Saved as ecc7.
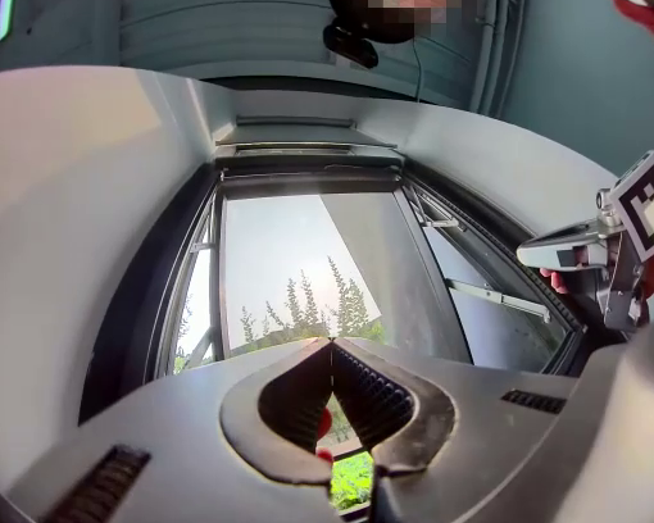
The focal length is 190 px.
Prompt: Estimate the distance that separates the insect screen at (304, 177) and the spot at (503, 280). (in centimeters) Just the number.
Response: 66.6

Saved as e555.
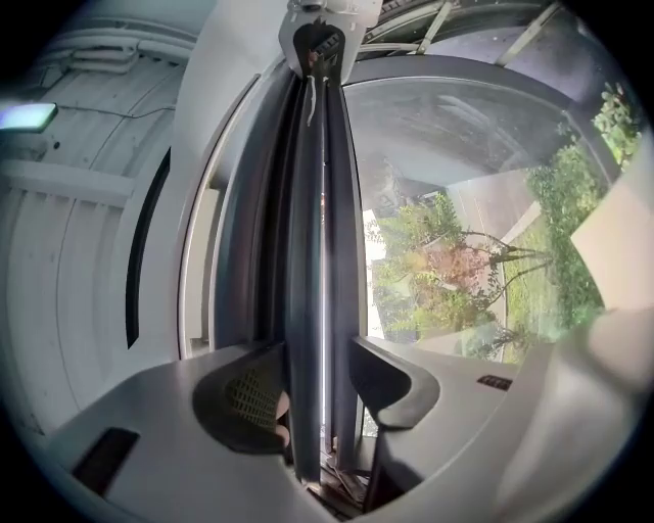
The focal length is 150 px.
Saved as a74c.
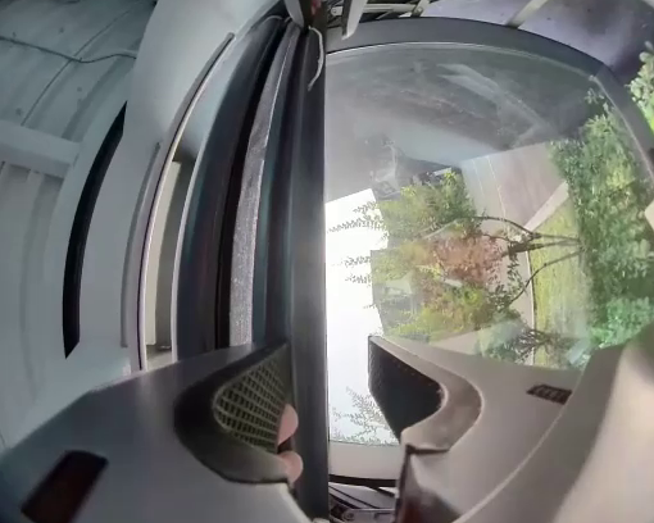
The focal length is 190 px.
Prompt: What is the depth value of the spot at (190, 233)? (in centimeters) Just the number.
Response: 14.1

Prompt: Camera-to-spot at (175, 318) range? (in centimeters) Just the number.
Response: 13.2

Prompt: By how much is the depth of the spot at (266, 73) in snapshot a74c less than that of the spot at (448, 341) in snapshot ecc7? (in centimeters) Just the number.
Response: 36.7

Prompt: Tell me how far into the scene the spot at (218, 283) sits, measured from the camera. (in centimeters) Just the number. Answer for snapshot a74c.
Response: 14.6

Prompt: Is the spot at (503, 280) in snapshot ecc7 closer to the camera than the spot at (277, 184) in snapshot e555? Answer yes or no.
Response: No

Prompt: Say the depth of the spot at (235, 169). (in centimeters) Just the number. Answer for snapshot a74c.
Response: 15.8

